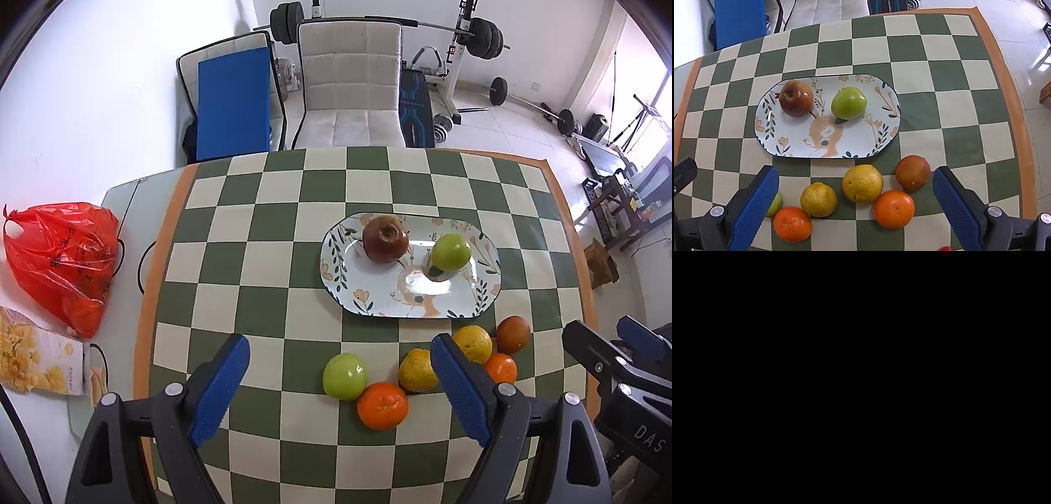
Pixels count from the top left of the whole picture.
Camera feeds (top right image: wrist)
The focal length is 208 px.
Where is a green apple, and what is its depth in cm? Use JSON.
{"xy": [849, 103], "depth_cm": 33.3}
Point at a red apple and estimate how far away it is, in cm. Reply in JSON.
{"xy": [796, 98], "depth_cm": 33.9}
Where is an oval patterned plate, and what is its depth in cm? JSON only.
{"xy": [789, 145], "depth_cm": 36.1}
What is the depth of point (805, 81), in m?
0.39
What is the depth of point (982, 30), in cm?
42.3
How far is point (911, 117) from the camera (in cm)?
36.3
